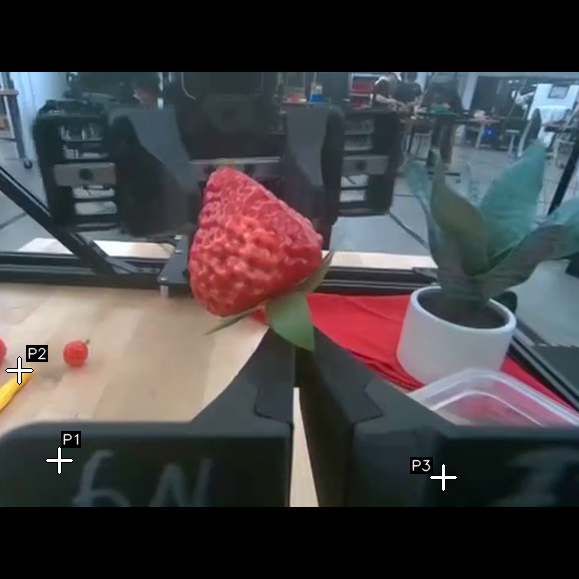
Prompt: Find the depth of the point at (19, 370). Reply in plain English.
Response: About 14.0 inches.

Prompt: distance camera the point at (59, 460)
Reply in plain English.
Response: The depth is 1.3 inches.

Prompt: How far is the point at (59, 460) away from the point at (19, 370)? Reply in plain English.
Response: Close to 16.1 inches.

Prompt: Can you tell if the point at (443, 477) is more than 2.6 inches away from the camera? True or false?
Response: false

